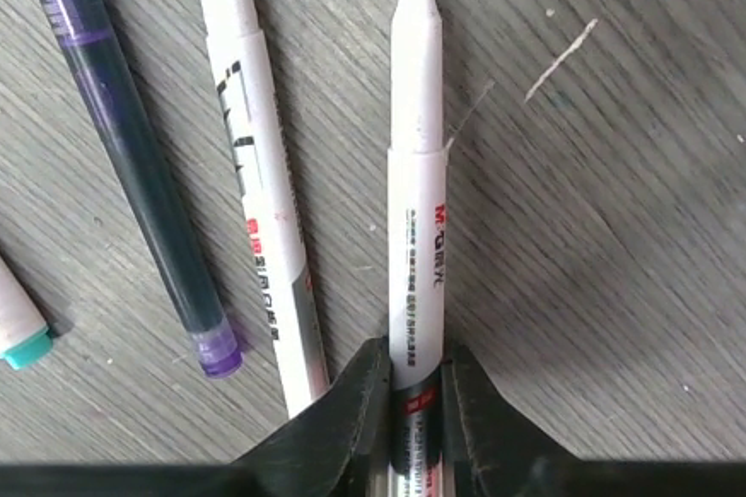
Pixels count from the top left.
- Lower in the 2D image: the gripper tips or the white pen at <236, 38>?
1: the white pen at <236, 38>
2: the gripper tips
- 2
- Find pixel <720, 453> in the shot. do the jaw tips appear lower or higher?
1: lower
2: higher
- 2
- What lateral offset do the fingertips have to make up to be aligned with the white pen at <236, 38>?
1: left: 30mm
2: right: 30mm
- 1
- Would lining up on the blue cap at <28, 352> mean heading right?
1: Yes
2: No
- 2
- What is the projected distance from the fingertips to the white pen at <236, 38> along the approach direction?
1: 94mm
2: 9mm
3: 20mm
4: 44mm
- 3
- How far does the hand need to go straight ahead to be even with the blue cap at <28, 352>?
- 7mm
